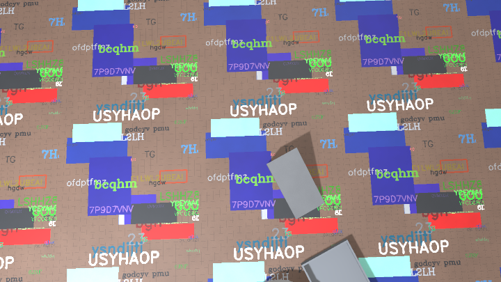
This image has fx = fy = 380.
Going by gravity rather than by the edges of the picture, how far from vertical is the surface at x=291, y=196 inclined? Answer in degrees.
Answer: 70
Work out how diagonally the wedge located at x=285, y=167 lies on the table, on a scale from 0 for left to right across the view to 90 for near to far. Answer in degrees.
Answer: 62
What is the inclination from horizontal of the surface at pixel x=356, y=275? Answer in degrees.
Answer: 0
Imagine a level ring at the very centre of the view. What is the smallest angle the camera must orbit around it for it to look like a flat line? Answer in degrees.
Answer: 85
